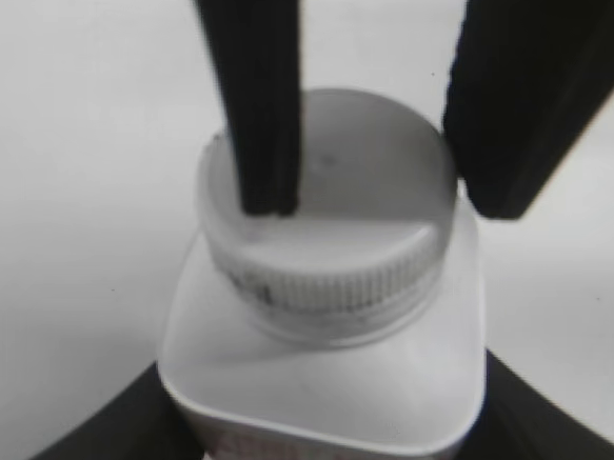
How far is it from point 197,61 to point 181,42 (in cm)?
1.7

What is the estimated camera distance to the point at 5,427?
15.7cm

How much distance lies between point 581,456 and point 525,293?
0.118 m

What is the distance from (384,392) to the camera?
0.249ft

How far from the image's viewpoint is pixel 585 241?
0.613 feet

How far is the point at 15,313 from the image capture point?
0.578 feet

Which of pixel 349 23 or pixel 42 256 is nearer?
pixel 42 256

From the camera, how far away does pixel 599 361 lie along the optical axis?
163 millimetres

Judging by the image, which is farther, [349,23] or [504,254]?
[349,23]

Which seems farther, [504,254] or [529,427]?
[504,254]

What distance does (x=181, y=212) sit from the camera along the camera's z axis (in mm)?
199

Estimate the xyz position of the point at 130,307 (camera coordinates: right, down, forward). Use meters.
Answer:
(-0.060, 0.026, 0.177)

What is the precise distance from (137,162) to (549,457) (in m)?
0.186

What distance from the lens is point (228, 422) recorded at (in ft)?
0.258

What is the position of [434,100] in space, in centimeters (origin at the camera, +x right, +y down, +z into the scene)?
(5.6, -5.7, 22.7)

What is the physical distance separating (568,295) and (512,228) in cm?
2.9

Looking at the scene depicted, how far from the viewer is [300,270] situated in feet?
0.224

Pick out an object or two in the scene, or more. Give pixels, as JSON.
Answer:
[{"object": "cap", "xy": [329, 220]}]
